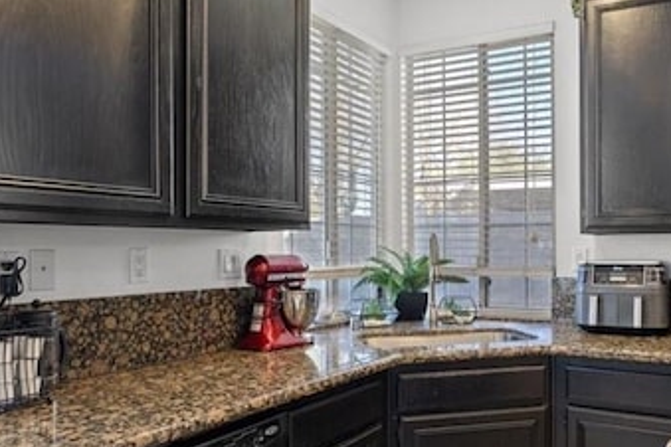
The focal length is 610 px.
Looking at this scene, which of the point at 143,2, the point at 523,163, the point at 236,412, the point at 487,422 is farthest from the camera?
the point at 523,163

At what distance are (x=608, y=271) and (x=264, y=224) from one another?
1.45 m

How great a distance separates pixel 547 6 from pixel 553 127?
0.61 m

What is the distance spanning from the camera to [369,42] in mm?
3358

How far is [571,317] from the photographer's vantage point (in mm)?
2901

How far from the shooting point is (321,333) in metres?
2.79

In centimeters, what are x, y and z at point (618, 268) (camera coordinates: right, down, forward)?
(121, 19, 247)

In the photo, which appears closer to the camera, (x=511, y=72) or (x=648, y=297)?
(x=648, y=297)

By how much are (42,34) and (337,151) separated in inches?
67.8

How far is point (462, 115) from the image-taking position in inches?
132

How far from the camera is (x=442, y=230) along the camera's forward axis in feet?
11.1

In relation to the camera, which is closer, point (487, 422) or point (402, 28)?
point (487, 422)

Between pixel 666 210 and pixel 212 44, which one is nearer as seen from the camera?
pixel 212 44

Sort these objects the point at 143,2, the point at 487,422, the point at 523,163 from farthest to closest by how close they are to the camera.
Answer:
the point at 523,163 > the point at 487,422 > the point at 143,2

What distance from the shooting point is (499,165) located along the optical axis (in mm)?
3230

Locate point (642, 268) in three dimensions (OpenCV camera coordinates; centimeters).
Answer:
(129, 18, 242)

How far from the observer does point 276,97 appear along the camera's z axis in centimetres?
223

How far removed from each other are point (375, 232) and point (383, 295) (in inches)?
15.5

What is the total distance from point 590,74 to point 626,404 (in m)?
1.39

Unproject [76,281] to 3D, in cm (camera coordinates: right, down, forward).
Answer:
(-75, 18, 196)

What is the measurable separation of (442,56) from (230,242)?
1710 mm

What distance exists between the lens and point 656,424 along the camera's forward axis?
6.65 feet

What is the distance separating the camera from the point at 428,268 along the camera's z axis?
123 inches
